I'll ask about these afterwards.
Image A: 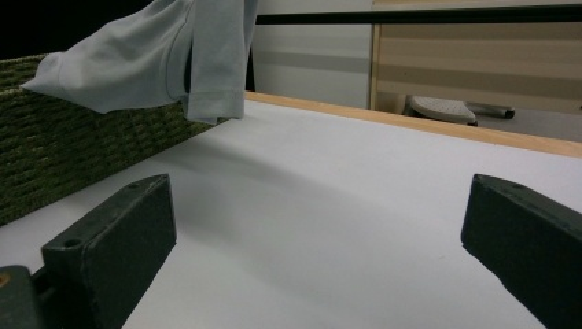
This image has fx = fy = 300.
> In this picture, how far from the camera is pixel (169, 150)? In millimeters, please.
416 mm
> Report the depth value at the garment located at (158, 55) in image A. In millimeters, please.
233 mm
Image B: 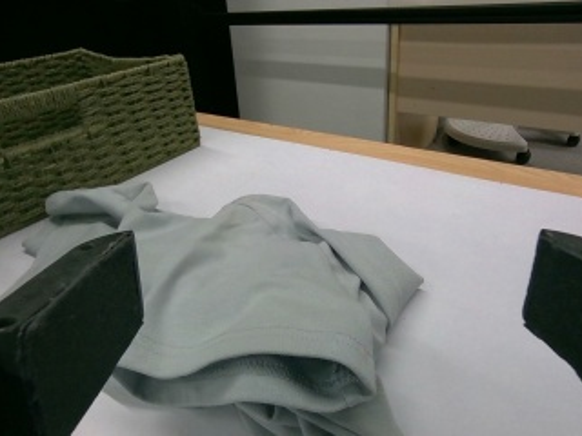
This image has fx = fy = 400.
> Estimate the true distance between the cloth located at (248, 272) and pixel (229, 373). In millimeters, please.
66 mm
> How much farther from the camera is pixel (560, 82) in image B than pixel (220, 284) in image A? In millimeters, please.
963 mm
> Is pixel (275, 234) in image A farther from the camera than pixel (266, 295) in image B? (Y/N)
Y
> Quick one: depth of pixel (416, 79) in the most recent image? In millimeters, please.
1427 mm
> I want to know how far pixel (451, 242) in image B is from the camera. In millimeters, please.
315 mm
